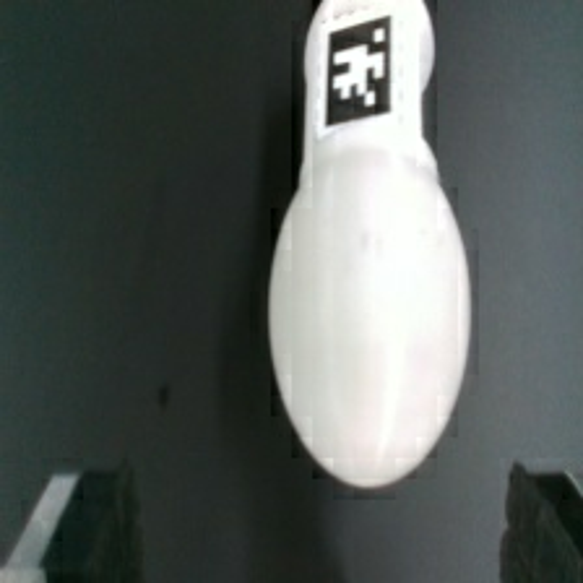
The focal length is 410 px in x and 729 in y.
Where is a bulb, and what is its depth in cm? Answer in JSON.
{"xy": [373, 313], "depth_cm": 10.7}
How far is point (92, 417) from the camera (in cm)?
15.4
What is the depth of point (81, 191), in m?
0.164
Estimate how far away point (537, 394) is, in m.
0.157
